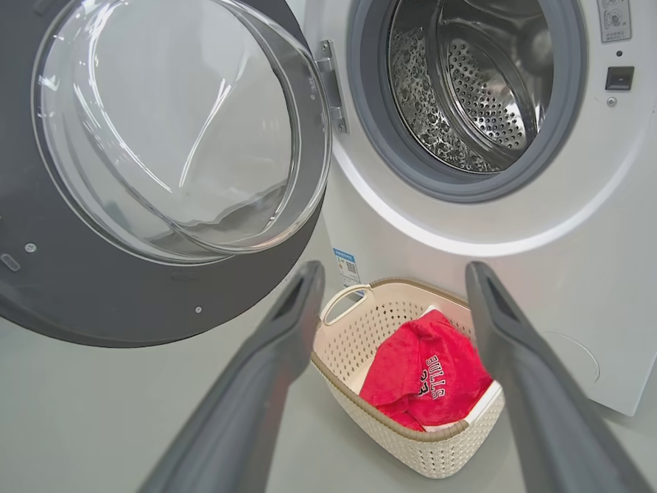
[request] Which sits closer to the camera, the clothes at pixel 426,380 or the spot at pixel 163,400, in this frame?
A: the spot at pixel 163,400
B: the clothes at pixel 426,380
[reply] B
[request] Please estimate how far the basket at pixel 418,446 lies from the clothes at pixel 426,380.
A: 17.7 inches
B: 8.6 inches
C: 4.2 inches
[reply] C
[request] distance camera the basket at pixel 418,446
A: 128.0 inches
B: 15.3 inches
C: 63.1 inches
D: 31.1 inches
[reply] B
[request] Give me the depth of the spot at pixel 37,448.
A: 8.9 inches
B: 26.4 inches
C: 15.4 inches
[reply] B
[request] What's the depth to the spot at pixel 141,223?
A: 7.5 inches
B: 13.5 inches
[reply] B
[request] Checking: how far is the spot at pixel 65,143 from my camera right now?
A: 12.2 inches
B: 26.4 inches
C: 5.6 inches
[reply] A
